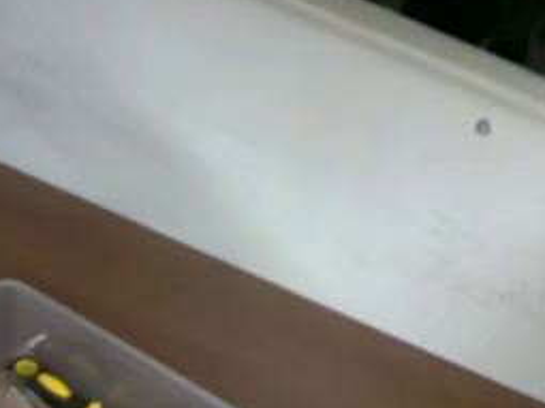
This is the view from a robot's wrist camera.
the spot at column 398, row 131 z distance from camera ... 30.5 in.
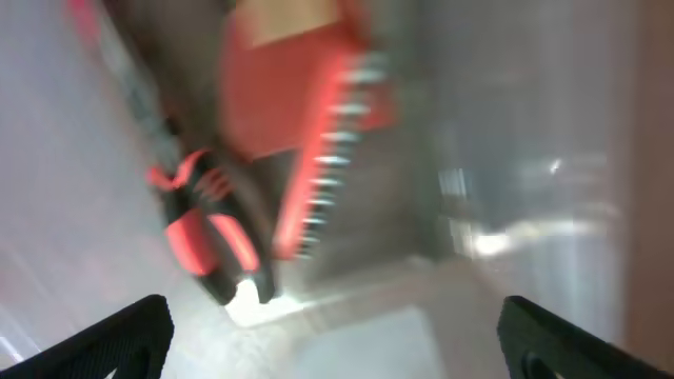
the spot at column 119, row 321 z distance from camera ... 2.9 in.
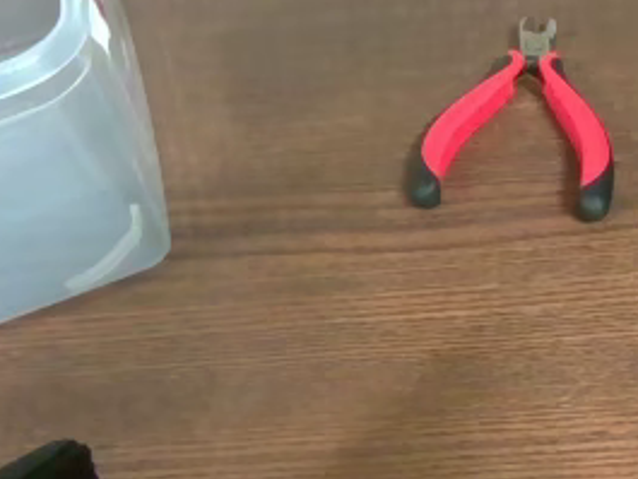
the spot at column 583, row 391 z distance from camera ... 8.8 in.
